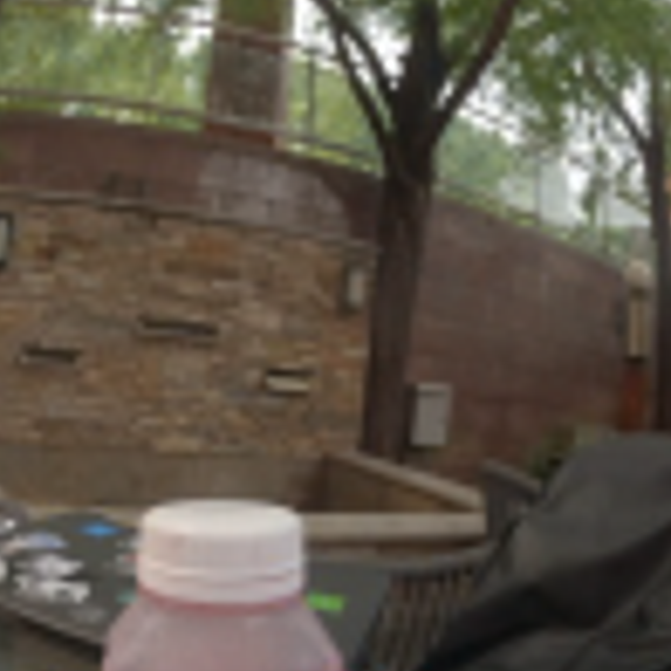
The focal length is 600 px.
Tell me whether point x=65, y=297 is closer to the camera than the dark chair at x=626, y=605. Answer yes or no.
no

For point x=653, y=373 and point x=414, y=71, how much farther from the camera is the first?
126 centimetres

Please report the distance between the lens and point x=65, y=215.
286 centimetres

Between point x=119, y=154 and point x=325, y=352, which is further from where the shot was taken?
point x=325, y=352

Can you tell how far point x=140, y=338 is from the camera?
307 centimetres

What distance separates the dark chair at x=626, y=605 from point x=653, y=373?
504 centimetres

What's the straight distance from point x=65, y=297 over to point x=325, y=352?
157 centimetres

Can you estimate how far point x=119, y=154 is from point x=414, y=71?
185 centimetres

